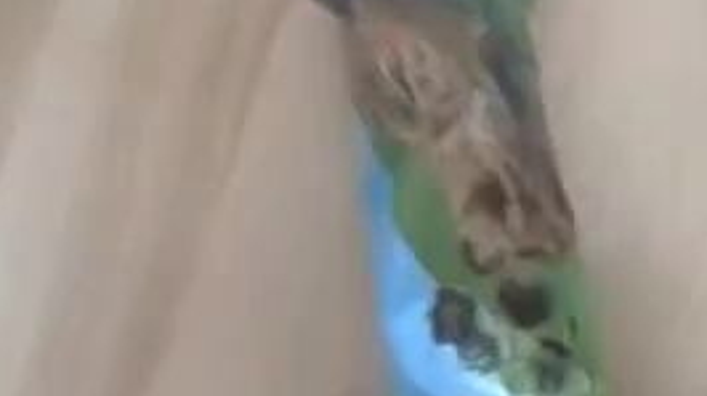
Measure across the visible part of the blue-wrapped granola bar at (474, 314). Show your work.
True size ≈ 3.2 cm
Edge pixels: (381, 327), (589, 300)
Size in the image = √((589 − 381)² + (327 − 300)²) = 210 px
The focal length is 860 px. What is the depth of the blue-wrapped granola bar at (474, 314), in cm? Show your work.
Distance = focal length × true size / size in the image = 860 × 3.2 / 210 = 13.1 cm
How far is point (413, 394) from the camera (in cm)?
13.2
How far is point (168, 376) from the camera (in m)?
0.161
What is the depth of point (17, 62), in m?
0.172
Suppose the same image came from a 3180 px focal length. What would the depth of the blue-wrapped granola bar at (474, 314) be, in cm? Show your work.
Distance = focal length × true size / size in the image = 3180 × 3.2 / 210 = 48.5 cm
